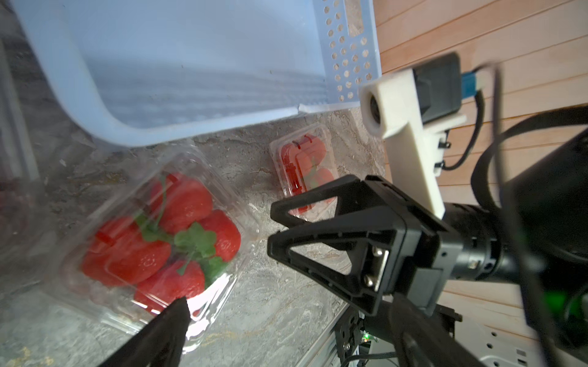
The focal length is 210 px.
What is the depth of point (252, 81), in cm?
22.5
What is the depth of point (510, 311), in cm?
54.3
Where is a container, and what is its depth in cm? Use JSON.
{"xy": [121, 272], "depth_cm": 11.4}
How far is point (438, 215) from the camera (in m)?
0.131
